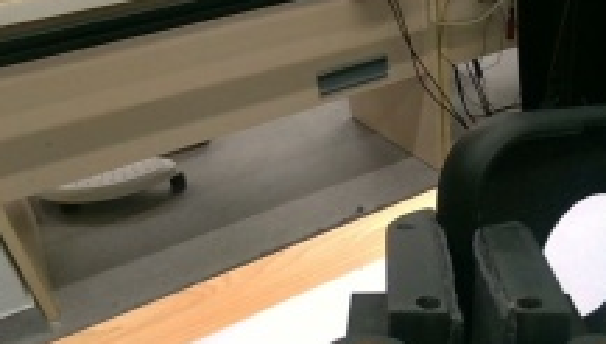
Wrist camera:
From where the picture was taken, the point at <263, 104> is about 158.7 cm away.
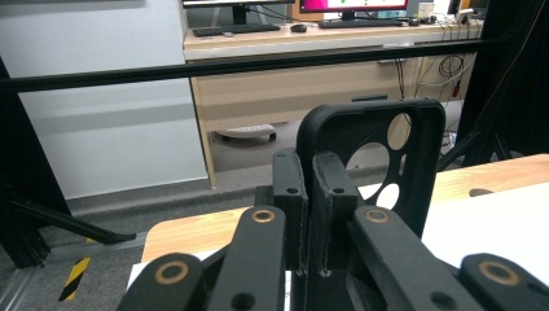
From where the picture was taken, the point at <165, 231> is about 42.7 cm away.
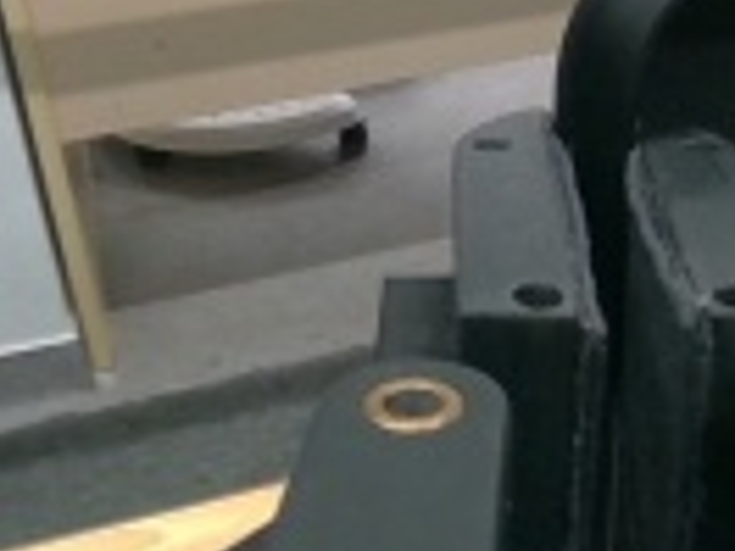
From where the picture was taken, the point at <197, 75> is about 142.9 cm away.
